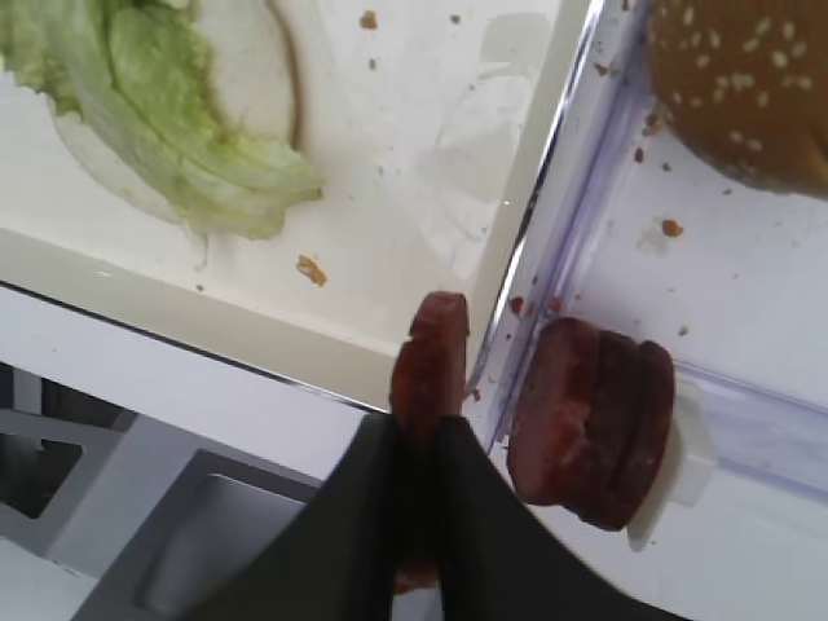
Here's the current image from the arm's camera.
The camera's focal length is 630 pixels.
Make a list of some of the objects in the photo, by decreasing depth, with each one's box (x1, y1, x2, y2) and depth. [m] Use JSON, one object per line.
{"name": "clear plastic tray", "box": [501, 1, 828, 502], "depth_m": 0.211}
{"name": "green lettuce leaf", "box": [0, 0, 321, 239], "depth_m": 0.190}
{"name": "sesame burger bun", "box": [648, 0, 828, 198], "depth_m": 0.118}

